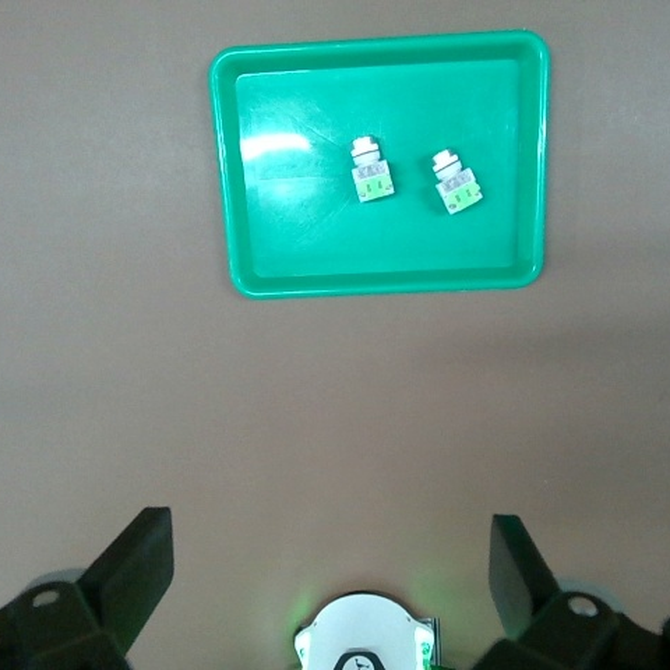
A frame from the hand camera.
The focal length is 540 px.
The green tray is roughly 33.6 centimeters across.
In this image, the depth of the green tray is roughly 55.7 centimeters.
